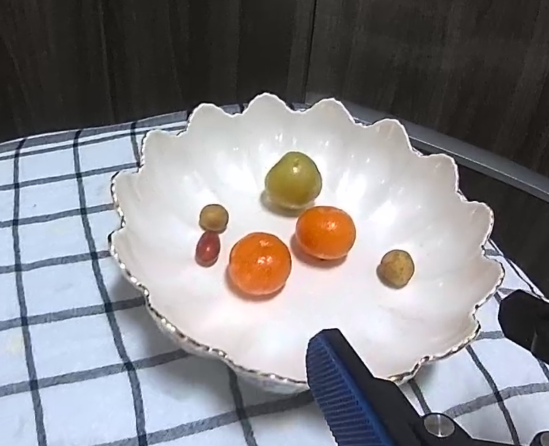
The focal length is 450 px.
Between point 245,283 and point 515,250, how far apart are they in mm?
605

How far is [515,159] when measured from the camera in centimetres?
62.4

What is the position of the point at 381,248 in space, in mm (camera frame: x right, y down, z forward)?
(92, 22, 374)

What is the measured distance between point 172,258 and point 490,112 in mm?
520

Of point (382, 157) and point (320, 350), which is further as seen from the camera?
point (382, 157)

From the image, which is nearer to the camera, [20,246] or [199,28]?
[20,246]

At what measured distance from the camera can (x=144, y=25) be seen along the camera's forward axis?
0.698m

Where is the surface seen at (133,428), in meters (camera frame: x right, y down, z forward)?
(-0.077, 0.123, 0.238)

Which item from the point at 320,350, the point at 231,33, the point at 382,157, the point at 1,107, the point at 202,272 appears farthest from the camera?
the point at 231,33

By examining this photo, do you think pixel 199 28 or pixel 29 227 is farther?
pixel 199 28

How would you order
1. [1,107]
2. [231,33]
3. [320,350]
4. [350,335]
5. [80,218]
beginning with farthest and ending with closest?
[231,33] → [1,107] → [80,218] → [350,335] → [320,350]

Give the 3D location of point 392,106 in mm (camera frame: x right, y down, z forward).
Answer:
(185, -171, 652)

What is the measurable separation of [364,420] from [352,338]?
0.223 m

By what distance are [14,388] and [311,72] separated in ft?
1.928

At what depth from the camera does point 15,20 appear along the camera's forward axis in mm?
524

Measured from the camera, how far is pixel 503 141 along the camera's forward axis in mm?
615

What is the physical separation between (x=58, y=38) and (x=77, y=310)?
538 millimetres

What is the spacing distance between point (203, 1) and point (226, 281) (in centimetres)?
50.4

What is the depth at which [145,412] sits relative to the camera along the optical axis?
9.71 inches

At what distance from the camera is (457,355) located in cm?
30.9

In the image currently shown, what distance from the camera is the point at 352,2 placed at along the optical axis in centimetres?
57.3

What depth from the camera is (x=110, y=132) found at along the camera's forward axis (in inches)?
17.78

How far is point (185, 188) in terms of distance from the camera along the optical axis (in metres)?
0.364
